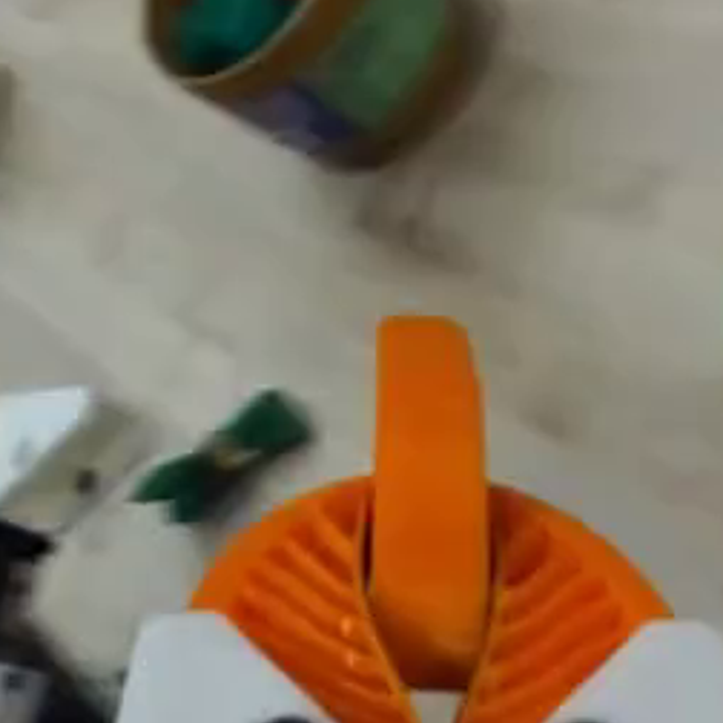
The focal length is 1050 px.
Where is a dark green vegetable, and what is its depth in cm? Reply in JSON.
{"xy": [222, 451], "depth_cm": 51.0}
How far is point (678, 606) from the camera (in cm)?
37.2
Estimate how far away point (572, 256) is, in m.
0.446
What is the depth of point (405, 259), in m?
0.507
